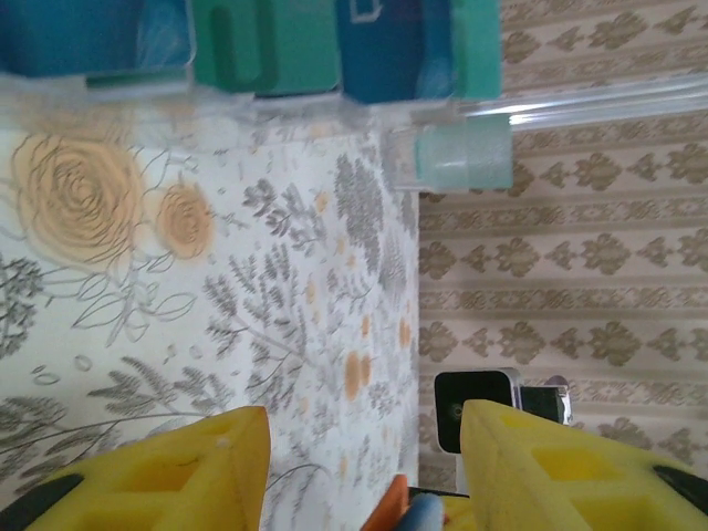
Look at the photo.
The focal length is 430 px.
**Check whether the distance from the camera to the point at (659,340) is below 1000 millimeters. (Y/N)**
Y

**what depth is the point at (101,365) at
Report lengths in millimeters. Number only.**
121

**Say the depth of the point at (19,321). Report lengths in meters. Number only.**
0.100

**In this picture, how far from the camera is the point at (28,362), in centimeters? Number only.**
10.1

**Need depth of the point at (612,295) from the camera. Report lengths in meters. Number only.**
0.661

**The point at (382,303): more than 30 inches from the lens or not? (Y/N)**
N

